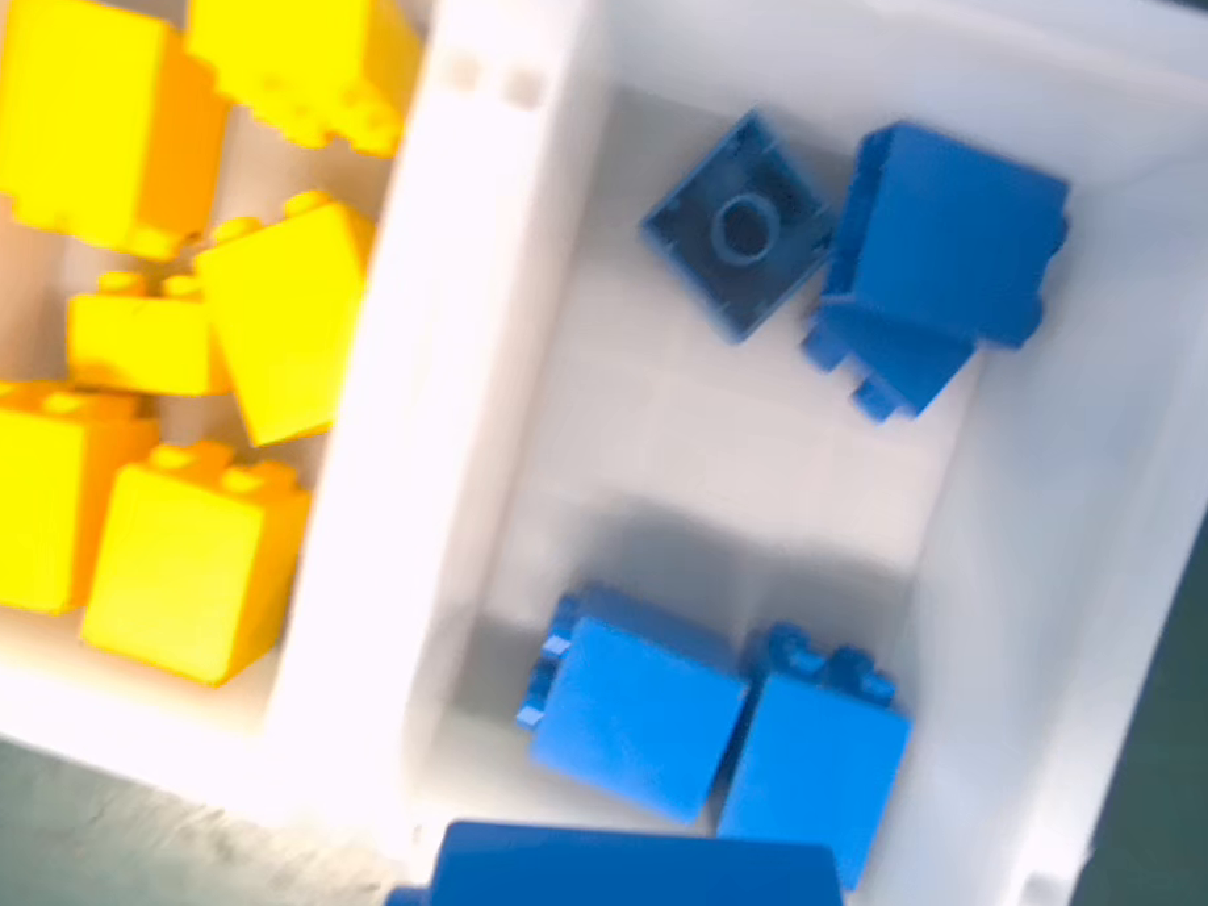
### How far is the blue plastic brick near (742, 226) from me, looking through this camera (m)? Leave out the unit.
0.189

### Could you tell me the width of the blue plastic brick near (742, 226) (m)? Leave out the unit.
0.031

